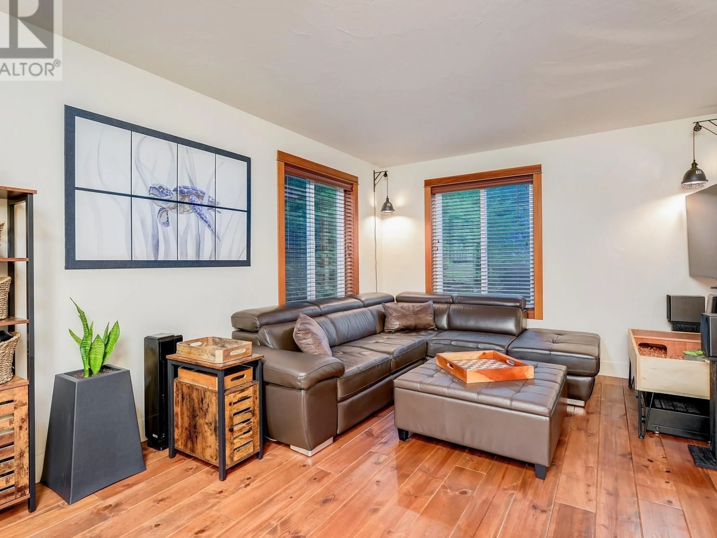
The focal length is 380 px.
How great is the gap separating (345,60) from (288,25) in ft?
1.61

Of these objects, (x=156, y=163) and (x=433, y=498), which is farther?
(x=156, y=163)

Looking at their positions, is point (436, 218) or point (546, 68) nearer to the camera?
point (546, 68)

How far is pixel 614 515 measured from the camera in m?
1.88

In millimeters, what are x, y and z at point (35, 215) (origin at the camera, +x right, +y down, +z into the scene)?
(-1828, -301, 2164)

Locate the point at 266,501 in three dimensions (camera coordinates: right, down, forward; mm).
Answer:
(-480, 1214, 2027)

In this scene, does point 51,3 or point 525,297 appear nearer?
point 51,3

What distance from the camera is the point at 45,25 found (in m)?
2.14

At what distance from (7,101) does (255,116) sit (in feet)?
5.96

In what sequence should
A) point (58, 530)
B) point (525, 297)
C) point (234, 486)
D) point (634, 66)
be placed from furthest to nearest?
1. point (525, 297)
2. point (634, 66)
3. point (234, 486)
4. point (58, 530)

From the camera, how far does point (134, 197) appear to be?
8.50 ft

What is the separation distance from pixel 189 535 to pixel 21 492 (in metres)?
0.89

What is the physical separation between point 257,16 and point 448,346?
10.3ft

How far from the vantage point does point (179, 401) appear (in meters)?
2.47

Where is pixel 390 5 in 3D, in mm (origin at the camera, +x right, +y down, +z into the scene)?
(164, -1373, 1980)

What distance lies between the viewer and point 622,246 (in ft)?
13.2

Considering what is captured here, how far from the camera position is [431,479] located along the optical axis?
2.23 m

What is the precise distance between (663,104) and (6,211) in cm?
488

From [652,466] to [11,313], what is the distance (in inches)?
147

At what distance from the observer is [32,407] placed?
1.91 metres

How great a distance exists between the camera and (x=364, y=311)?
424 centimetres

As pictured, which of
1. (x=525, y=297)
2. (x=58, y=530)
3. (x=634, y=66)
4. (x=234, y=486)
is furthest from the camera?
(x=525, y=297)

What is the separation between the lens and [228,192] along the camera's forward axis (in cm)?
326
